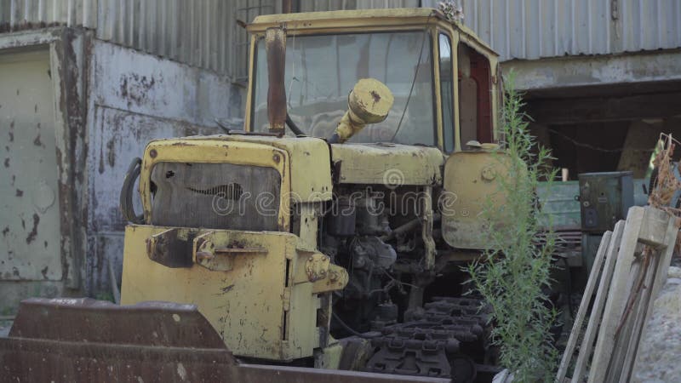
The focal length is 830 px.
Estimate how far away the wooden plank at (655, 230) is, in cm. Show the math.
Opposite edges: (660, 209), (660, 247)
Physical span ≈ 17.7 cm
Apparent span = 247 − 209 = 38 px
Depth = focal length × physical span ÷ apparent span = 830 × 17.7 ÷ 38 = 386.6 cm
